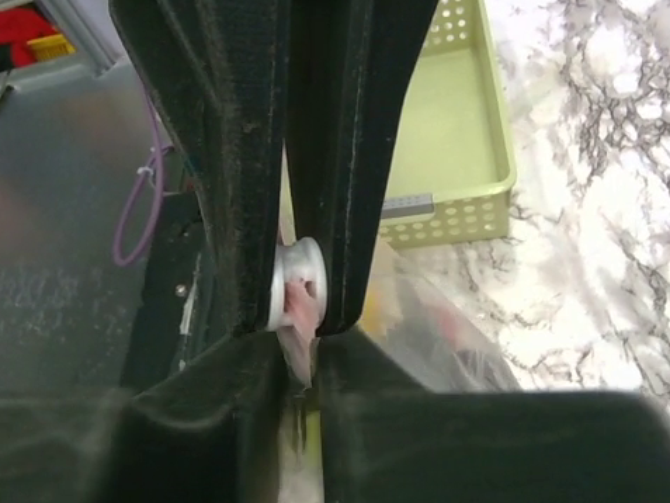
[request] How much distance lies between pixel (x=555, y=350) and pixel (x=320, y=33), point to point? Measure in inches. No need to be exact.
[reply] 15 inches
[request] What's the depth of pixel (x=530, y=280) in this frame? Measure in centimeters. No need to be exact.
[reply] 46 centimeters
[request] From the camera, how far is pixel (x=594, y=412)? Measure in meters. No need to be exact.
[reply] 0.03 meters
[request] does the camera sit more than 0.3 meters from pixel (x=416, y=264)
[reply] yes
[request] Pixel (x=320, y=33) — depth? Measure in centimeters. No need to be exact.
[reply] 8 centimeters
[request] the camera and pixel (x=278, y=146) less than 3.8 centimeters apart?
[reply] no
